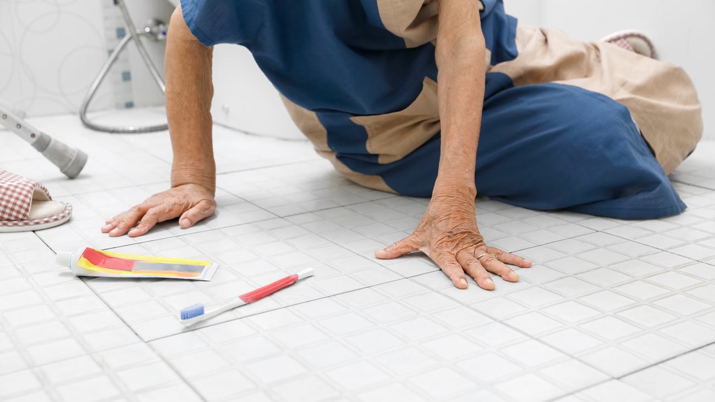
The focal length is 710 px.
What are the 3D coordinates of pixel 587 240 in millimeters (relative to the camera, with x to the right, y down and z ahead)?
(397, 68, 1228)

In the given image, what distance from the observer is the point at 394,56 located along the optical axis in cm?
138

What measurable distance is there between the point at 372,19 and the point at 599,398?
76cm

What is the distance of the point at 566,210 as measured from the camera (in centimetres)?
142

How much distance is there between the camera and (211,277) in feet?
3.46

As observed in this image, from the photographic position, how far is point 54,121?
2.45 meters

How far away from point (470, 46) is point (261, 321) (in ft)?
1.87

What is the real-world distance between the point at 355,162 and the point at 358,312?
0.70 metres

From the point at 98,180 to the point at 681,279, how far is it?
4.13ft

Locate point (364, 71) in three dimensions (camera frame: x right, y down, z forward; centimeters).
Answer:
(1, -24, 133)

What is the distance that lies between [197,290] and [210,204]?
0.38 meters

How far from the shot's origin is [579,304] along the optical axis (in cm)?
96

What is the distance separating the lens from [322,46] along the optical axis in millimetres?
1268

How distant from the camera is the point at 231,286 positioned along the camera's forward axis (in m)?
1.02

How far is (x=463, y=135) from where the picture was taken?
1138mm

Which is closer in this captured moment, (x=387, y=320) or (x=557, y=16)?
(x=387, y=320)

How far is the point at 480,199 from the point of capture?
1.51 m

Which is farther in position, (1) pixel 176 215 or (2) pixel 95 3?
(2) pixel 95 3

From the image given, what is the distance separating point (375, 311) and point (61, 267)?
1.69 ft

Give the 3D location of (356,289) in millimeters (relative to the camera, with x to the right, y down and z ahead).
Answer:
(-2, 127, 1017)

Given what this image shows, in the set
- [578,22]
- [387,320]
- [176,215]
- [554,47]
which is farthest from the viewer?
[578,22]

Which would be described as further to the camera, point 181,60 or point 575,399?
point 181,60

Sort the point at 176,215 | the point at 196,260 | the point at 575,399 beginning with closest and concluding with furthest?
the point at 575,399, the point at 196,260, the point at 176,215
